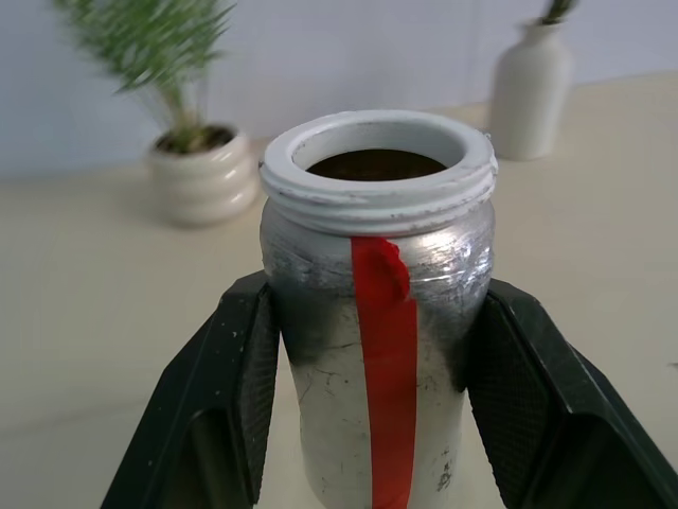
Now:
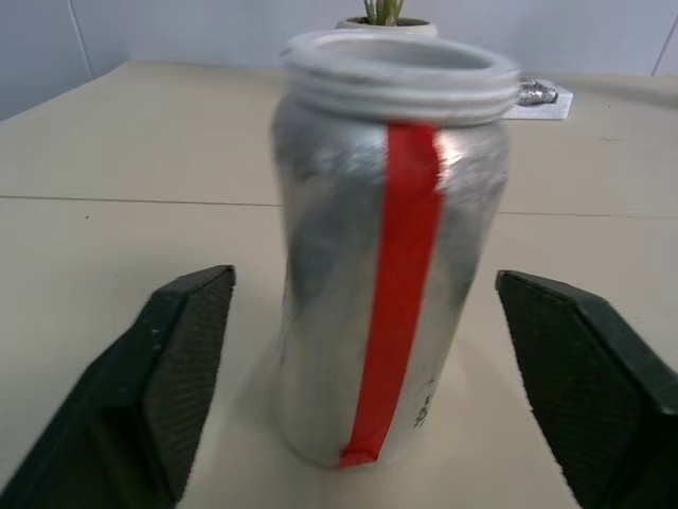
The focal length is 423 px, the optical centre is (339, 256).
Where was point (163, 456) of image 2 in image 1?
on the gripper
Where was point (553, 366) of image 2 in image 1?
on the gripper
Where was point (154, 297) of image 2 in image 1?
on the gripper
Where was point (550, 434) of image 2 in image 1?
on the gripper
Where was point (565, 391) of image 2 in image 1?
on the gripper
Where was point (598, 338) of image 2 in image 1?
on the gripper
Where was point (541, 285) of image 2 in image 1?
on the gripper
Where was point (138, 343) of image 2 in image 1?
on the gripper
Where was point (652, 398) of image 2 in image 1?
on the gripper
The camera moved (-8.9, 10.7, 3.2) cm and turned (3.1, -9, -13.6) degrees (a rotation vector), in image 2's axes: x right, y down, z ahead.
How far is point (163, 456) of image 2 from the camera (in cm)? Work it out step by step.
Same point in image 1: it moves with the camera, so can't triangulate
Depth ≈ 6.2 cm
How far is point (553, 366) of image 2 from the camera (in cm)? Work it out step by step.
Same point in image 1: it moves with the camera, so can't triangulate
Depth ≈ 7.5 cm
